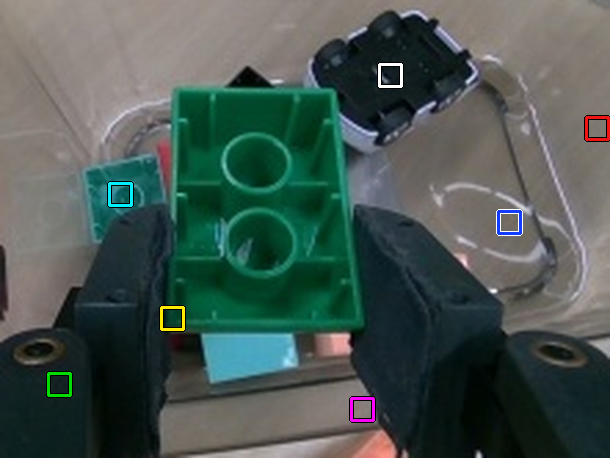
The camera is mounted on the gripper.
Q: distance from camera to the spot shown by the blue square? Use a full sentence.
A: The z-distance from the camera to the spot shown by the blue square is 271 mm.
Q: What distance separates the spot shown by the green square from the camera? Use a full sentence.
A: By my estimate, the spot shown by the green square is 62 mm from the camera.
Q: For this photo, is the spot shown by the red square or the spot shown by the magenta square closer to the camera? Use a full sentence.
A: Of the spot shown by the red square and the spot shown by the magenta square, the one in front from the camera's view is the spot shown by the magenta square.
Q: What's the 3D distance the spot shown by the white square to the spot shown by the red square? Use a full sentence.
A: The real-world distance between the spot shown by the white square and the spot shown by the red square is approximately 114 mm.
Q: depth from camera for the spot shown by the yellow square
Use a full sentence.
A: By my estimate, the spot shown by the yellow square is 94 mm from the camera.
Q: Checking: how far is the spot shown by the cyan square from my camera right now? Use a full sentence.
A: The spot shown by the cyan square sits 230 mm from the camera.
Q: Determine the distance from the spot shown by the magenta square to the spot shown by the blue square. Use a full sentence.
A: A string stretched from the spot shown by the magenta square to the spot shown by the blue square would measure 179 mm.
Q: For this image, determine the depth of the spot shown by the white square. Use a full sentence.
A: Seen from the camera, the spot shown by the white square lies at a depth of 234 mm.
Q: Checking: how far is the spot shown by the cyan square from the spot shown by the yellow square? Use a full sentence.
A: The vector from the spot shown by the cyan square to the spot shown by the yellow square has a length of 149 mm.
